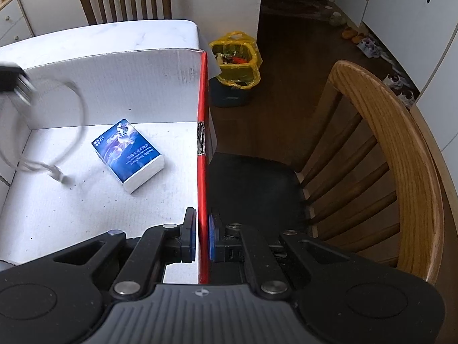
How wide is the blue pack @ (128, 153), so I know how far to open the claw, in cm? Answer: 5.1 cm
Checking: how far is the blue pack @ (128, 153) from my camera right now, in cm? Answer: 26.0 cm
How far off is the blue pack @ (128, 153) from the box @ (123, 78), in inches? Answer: 3.3 in
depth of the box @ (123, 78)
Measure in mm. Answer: 257 mm
